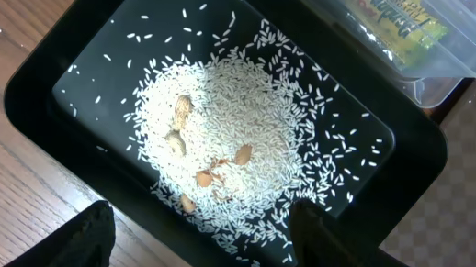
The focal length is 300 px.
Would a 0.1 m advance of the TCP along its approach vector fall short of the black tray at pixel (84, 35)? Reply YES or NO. YES.
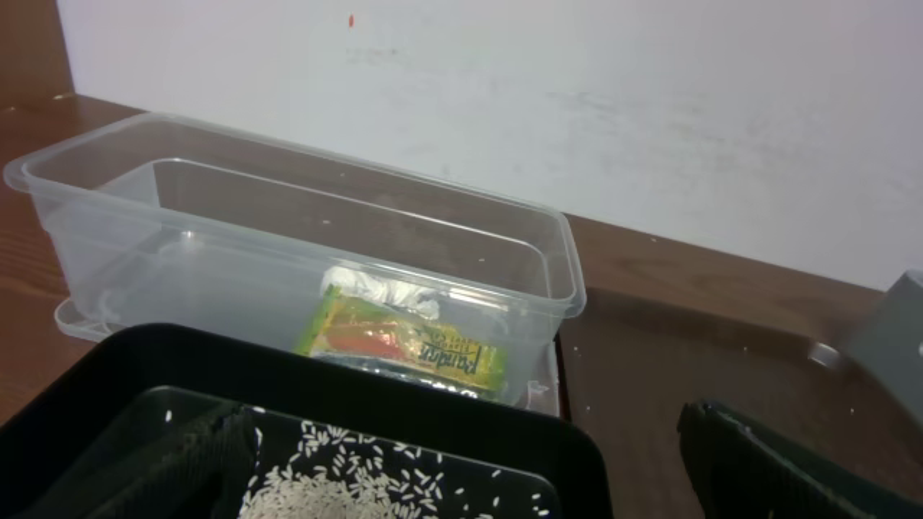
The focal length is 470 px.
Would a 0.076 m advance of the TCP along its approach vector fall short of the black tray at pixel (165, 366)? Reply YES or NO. YES.
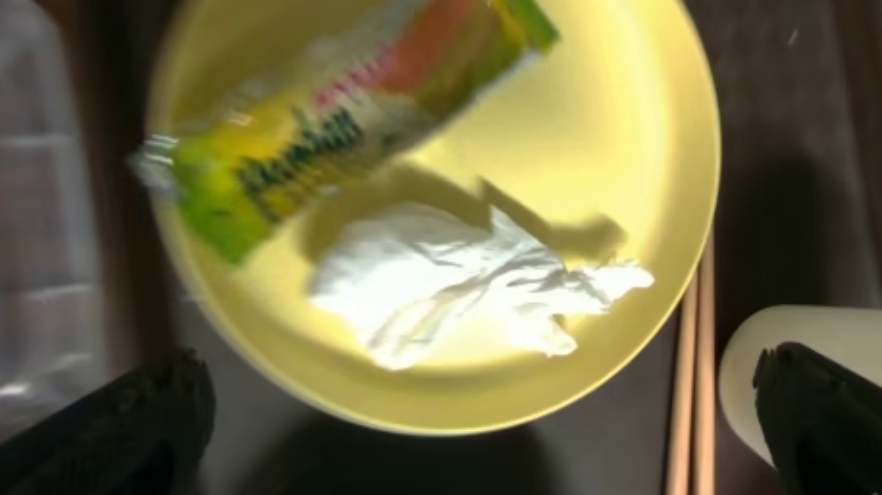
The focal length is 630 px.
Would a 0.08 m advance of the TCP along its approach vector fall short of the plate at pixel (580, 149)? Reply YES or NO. YES.
